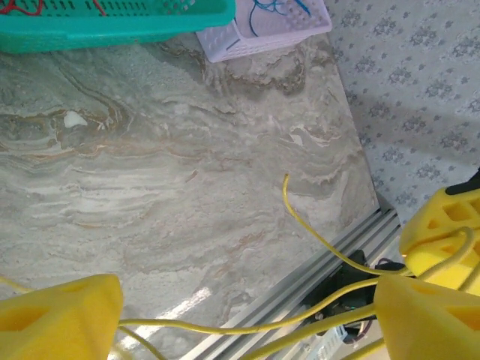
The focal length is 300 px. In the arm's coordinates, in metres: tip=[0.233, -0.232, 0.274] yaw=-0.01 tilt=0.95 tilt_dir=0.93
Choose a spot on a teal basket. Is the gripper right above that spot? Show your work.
Teal basket: at (69, 24)
Going straight down, the gripper lands at: (79, 271)
Offset right in the picture ~ -0.052 m
Offset up in the picture ~ 0.180 m
Picture right, in the arm's axes = (cos(yaw), sin(yaw)) = (cos(-0.01), sin(-0.01)) = (1.000, -0.010)
Picture up, in the arm's axes = (-sin(yaw), cos(yaw)) = (0.010, 1.000)
Move = offset right * picture right + offset up * picture up = -0.052 * (1.000, -0.010) + 0.180 * (0.010, 1.000) = (-0.050, 0.181) m
Goal = tip + move = (0.233, -0.232) + (-0.050, 0.181) = (0.183, -0.051) m
Distance to move = sqrt((-0.050)**2 + 0.181**2) = 0.188 m
Lined up (within 0.02 m)? 0.188 >= 0.02, so no
